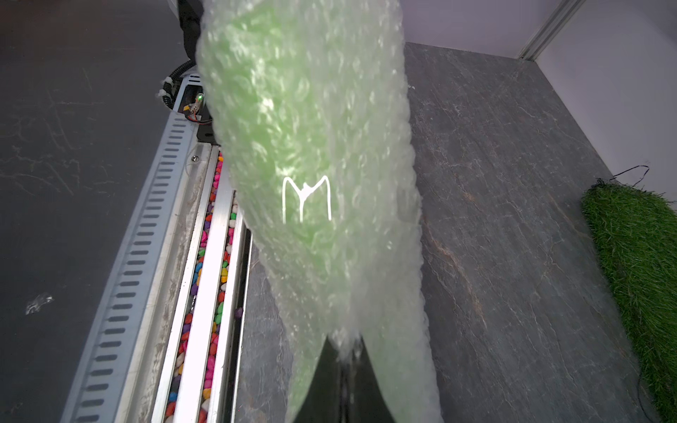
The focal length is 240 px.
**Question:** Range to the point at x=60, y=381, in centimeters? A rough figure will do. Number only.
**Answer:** 22

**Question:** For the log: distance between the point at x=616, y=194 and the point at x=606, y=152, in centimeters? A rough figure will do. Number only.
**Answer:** 20

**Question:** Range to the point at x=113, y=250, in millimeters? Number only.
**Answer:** 273

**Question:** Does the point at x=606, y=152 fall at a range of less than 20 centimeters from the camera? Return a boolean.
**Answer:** false

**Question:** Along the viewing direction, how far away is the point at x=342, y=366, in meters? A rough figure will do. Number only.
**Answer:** 0.07

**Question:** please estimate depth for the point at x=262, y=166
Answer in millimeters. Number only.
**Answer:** 82

